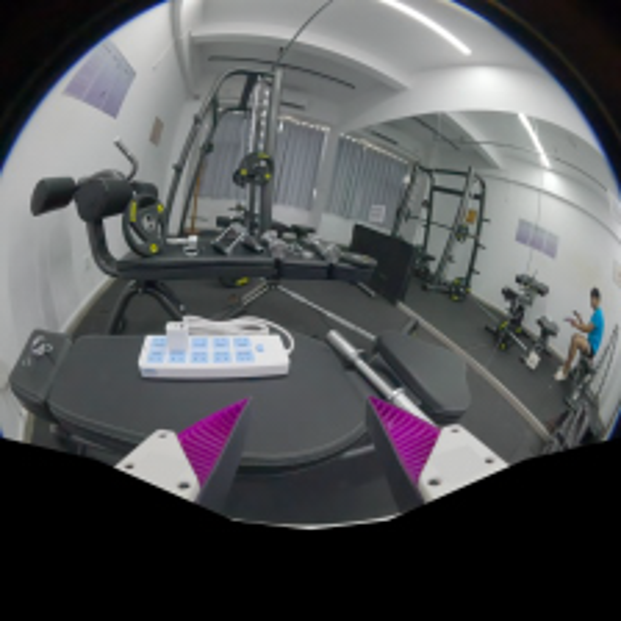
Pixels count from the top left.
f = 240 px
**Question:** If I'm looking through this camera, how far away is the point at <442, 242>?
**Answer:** 14.8 ft

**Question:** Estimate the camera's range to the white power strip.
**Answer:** 1.5 ft

